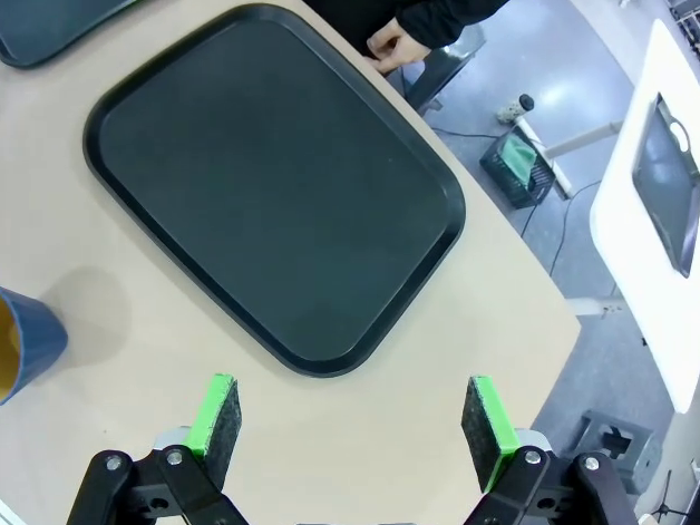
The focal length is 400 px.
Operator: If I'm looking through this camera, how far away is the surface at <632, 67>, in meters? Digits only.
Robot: 2.413
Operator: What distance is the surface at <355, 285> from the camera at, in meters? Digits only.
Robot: 0.380
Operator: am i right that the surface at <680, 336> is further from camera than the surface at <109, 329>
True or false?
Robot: True.
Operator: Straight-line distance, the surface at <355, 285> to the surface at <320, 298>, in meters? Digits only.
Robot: 0.036
